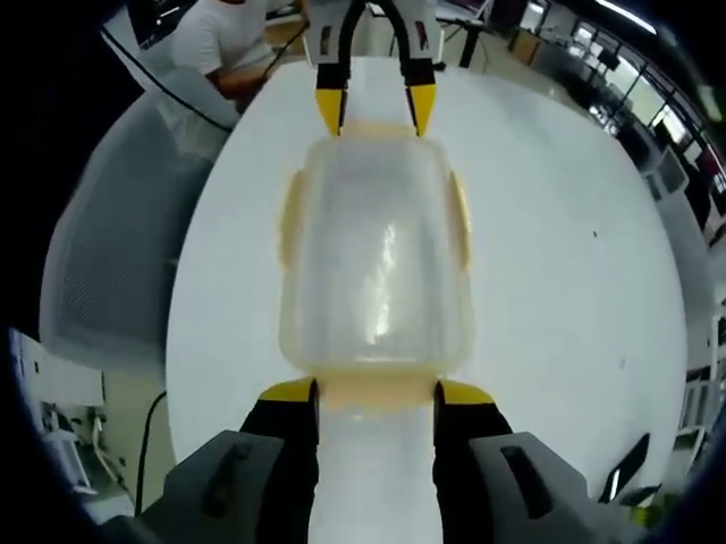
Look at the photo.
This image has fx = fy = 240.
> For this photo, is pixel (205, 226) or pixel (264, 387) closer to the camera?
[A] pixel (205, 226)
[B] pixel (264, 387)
[B]
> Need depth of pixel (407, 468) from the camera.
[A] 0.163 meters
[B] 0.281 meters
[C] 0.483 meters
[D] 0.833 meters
[A]
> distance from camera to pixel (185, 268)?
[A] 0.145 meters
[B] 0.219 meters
[B]
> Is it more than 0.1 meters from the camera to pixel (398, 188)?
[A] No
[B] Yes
[B]
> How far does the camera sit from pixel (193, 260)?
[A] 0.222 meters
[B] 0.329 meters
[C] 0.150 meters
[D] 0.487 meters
[A]
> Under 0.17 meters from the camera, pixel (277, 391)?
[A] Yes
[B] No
[A]
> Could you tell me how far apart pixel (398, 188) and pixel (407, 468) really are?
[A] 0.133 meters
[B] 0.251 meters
[B]
